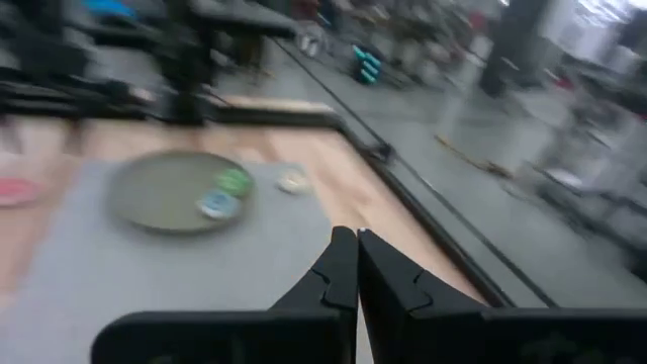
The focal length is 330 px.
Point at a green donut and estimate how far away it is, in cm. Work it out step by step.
Pixel: (233, 180)
Endpoints: (219, 174), (248, 189)
Apparent size = √((248 - 219)² + (189 - 174)²) = 33 px
Physical size ≈ 5.2 cm
Depth = focal length × physical size / apparent size = 330 × 5.2 / 33 = 52.0 cm
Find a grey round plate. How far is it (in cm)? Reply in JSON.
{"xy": [160, 185], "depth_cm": 48.7}
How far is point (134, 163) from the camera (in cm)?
49.3
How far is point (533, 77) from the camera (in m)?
4.369
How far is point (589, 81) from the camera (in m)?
3.429
